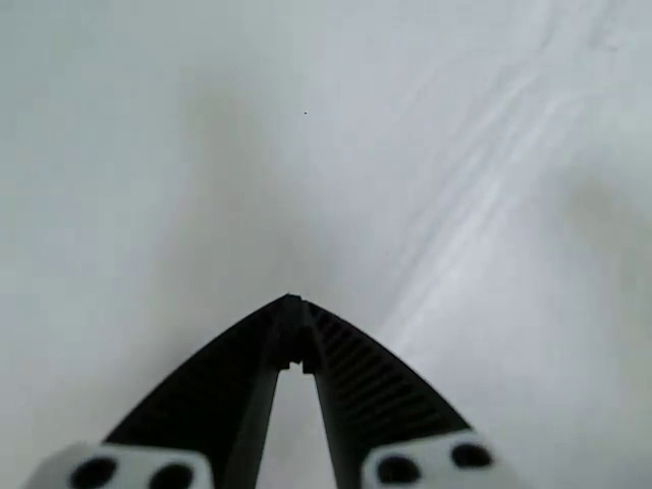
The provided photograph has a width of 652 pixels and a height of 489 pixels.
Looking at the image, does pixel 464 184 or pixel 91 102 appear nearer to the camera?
pixel 464 184

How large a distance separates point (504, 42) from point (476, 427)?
0.555ft

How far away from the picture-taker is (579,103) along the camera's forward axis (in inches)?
7.84

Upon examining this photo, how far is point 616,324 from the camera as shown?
17.1 cm

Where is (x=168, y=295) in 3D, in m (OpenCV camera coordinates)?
(-0.071, 0.024, 0.207)

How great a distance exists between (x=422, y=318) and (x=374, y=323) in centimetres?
1.9

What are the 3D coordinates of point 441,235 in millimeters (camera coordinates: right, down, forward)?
(48, -3, 192)

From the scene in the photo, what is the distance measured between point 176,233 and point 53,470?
15.2cm

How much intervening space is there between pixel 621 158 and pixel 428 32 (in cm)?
10.4

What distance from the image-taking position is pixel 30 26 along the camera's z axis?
274 mm

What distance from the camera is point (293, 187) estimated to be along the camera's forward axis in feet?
0.693

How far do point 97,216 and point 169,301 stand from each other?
6.1 centimetres

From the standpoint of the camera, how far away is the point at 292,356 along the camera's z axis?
4.84 inches

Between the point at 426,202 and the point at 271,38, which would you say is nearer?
the point at 426,202

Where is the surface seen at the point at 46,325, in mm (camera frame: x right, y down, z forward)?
(-129, 38, 213)

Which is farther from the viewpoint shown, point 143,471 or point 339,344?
point 339,344

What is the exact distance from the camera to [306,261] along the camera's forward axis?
0.200 m

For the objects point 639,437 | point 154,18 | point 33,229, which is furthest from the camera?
point 154,18

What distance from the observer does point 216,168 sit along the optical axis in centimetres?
22.2

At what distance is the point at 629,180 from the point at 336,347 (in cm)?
14.9

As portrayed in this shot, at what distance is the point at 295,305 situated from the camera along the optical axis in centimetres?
12.9

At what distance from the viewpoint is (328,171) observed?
21.1cm

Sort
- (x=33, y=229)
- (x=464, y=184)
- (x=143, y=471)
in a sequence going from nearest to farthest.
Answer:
1. (x=143, y=471)
2. (x=464, y=184)
3. (x=33, y=229)
